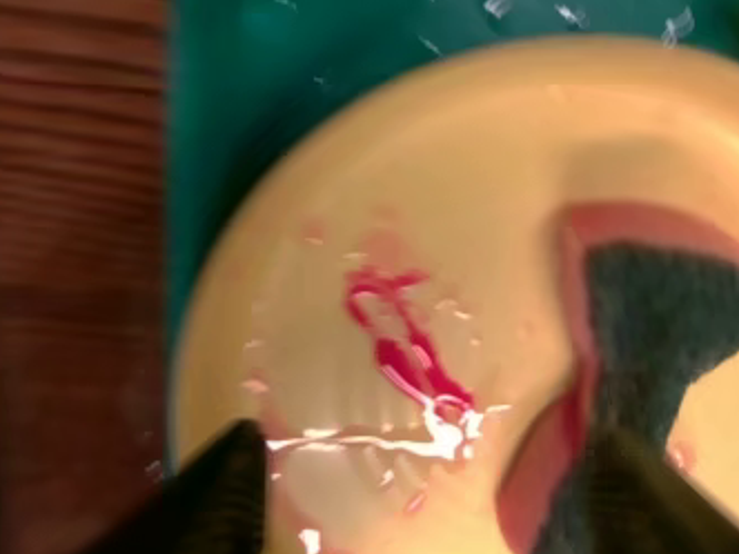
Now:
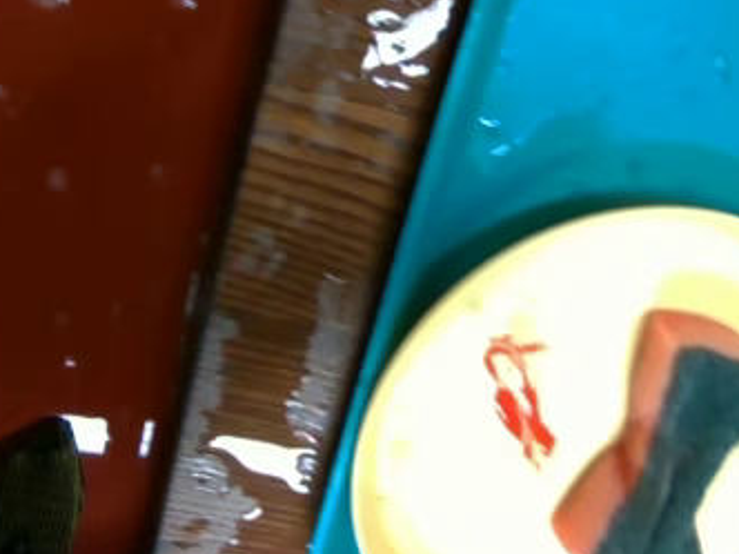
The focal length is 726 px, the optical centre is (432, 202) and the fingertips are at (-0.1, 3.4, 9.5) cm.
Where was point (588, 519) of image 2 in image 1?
[529, 499]
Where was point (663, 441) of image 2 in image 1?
[609, 379]
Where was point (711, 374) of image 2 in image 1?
[639, 279]
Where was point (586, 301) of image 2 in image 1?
[467, 202]
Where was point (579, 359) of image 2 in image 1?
[480, 284]
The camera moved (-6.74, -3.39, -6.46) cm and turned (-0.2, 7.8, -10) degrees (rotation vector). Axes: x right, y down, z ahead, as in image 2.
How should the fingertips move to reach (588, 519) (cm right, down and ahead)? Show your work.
Same point in image 1: (529, 499)
Lens distortion: small
Corrected for the turn = (529, 499) rotated by (0.2, -7.8, 10) degrees = (378, 499)
Disparity in x = 378 − 588 = -210 px
Pixels from centre = 378 − 432 = -54 px
Depth = (focal length × move right − pixels from centre × move ahead) ÷ disparity = (726 × (-6.74) − (-54) × (-6.46)) ÷ (-210) = (-4893.24 − 348.84) ÷ (-210) = -5242.08 ÷ (-210) = 25.0 cm
Right of the camera = (x − centre x) × depth ÷ focal length = (588 − 432) × 25.0 ÷ 726 = 5.4 cm
Down from the camera = (y − centre y) × depth ÷ focal length = (519 − 202) × 25.0 ÷ 726 = 10.9 cm
From the fingertips = (right, down, depth) − fingertips = (5.4, 10.9, 25.0) − (-0.1, 3.4, 9.5) = (5.5, 7.5, 15.5) cm
Between the fingers? no
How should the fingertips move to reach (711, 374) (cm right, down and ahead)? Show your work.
Same point in image 1: (639, 279)
Lens distortion: small
Corrected for the turn = (639, 279) rotated by (0.2, -7.8, 10) degrees = (520, 300)
Disparity in x = 520 − 711 = -191 px
Pixels from centre = 520 − 432 = 88 px
Depth = (focal length × move right − pixels from centre × move ahead) ÷ disparity = (726 × (-6.74) − 88 × (-6.46)) ÷ (-191) = (-4893.24 − (-568.48)) ÷ (-191) = -4324.76 ÷ (-191) = 22.6 cm
Right of the camera = (x − centre x) × depth ÷ focal length = (711 − 432) × 22.6 ÷ 726 = 8.7 cm
Down from the camera = (y − centre y) × depth ÷ focal length = (374 − 202) × 22.6 ÷ 726 = 5.4 cm
From the fingertips = (right, down, depth) − fingertips = (8.7, 5.4, 22.6) − (-0.1, 3.4, 9.5) = (8.8, 2.0, 13.1) cm
Between the fingers? no
